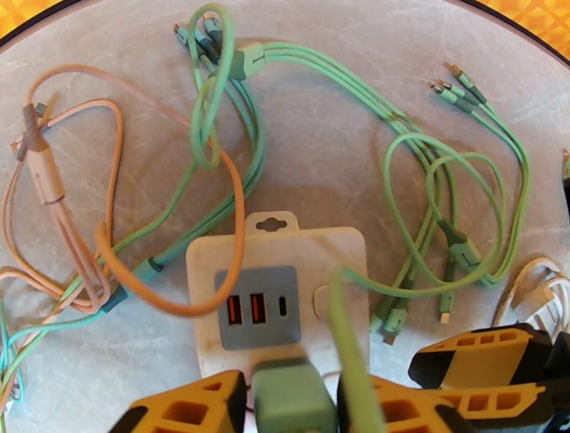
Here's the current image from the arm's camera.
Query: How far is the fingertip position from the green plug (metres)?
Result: It's 0.013 metres.
